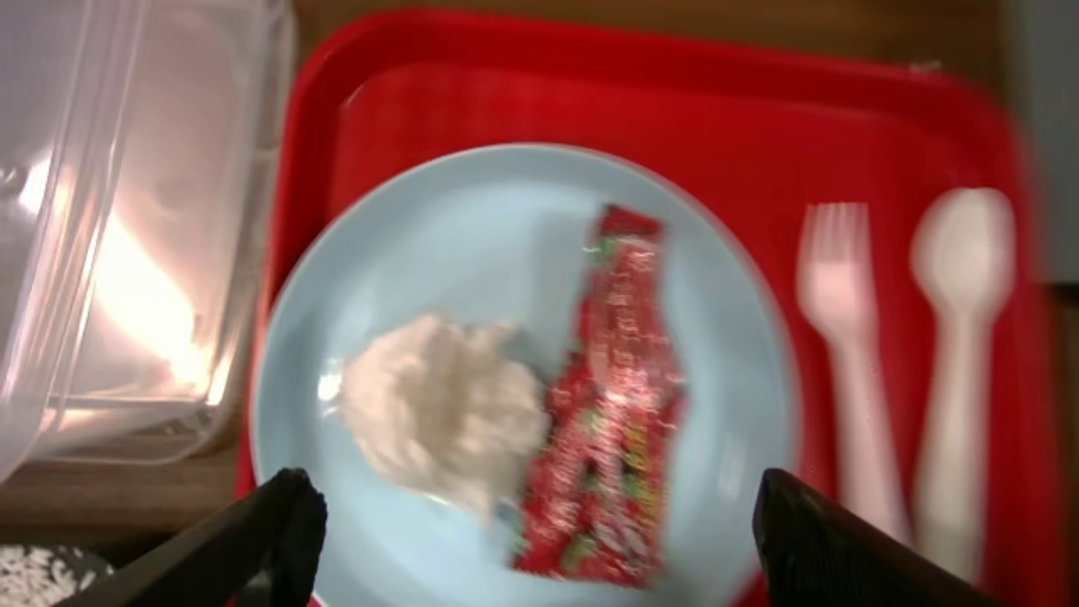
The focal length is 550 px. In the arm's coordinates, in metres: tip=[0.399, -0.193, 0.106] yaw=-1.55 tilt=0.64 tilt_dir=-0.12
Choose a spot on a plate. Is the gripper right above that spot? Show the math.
Plate: pixel (459, 243)
Where the gripper would land: (507, 450)
Offset right in the picture ≈ -0.020 m
Offset up in the picture ≈ 0.076 m
Picture right, in the arm's axes = (cos(yaw), sin(yaw)) = (cos(-1.55), sin(-1.55)) = (0.021, -1.000)
Picture up, in the arm's axes = (-sin(yaw), cos(yaw)) = (1.000, 0.021)
Move = offset right * picture right + offset up * picture up = -0.020 * (0.021, -1.000) + 0.076 * (1.000, 0.021) = (0.076, 0.022) m
Target = tip + move = (0.399, -0.193) + (0.076, 0.022) = (0.475, -0.171) m
Length of the move = sqrt(0.076^2 + 0.022^2) = 0.079 m
Lined up (within 0.02 m)? 0.079 >= 0.02, so no
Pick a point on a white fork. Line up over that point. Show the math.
White fork: pixel (837, 295)
Where the gripper would land: (507, 450)
Offset right in the picture ≈ 0.133 m
Offset up in the picture ≈ 0.061 m
Picture right, in the arm's axes = (cos(yaw), sin(yaw)) = (cos(-1.55), sin(-1.55)) = (0.021, -1.000)
Picture up, in the arm's axes = (-sin(yaw), cos(yaw)) = (1.000, 0.021)
Move = offset right * picture right + offset up * picture up = 0.133 * (0.021, -1.000) + 0.061 * (1.000, 0.021) = (0.064, -0.132) m
Target = tip + move = (0.399, -0.193) + (0.064, -0.132) = (0.463, -0.325) m
Length of the move = sqrt(0.064^2 + (-0.132)^2) = 0.147 m
Lined up already (within 0.02 m)? 0.147 >= 0.02, so no
